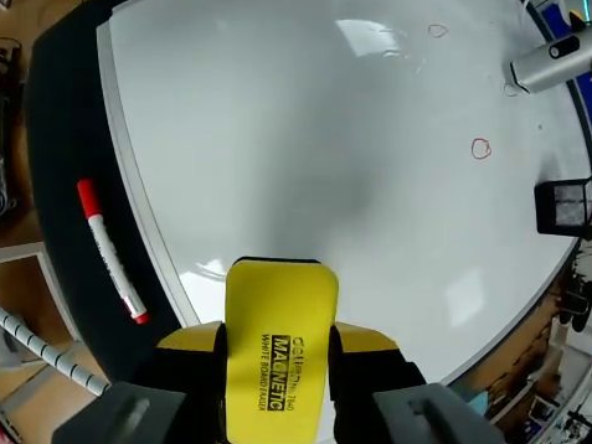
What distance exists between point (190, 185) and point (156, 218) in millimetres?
41

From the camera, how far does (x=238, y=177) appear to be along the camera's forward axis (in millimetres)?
206

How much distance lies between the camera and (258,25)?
201mm

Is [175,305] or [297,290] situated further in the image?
[175,305]

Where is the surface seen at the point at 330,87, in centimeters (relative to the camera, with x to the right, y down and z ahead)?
(3.3, -12.1, 21.4)

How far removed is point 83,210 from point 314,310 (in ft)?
0.760

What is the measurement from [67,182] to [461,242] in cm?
41.1

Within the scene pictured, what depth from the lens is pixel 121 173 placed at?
192 millimetres

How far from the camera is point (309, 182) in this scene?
21.4cm

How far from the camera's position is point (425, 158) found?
230 millimetres

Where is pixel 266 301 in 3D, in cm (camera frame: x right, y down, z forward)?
(-1.2, 3.2, 10.1)

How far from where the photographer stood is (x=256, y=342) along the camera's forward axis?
0.099 m

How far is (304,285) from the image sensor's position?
0.339 ft

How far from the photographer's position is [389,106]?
0.222 metres

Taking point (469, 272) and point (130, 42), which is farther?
point (469, 272)

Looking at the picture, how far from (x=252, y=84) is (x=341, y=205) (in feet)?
0.429

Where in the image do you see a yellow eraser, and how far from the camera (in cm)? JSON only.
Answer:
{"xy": [281, 349], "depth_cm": 9.8}

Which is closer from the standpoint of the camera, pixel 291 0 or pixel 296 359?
pixel 296 359
